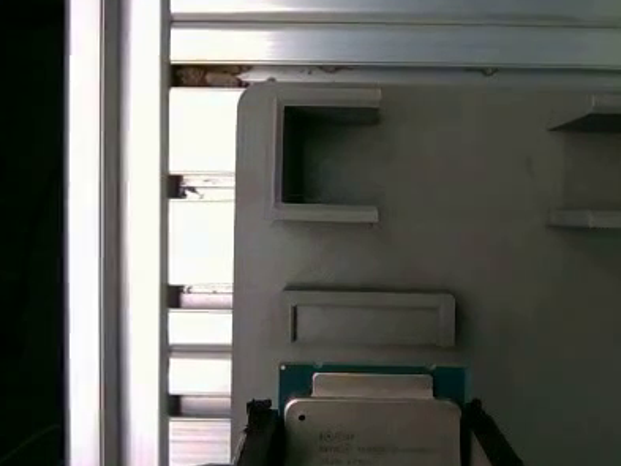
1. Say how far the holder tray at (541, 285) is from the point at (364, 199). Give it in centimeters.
6.9
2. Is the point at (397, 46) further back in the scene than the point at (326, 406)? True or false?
true
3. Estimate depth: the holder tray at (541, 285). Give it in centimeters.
21.6
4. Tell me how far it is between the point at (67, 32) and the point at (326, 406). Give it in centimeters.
16.7
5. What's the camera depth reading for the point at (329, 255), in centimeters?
21.9
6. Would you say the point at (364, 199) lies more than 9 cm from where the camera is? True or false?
true
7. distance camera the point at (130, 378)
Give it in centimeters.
23.2
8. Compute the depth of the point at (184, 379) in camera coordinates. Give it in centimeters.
23.1
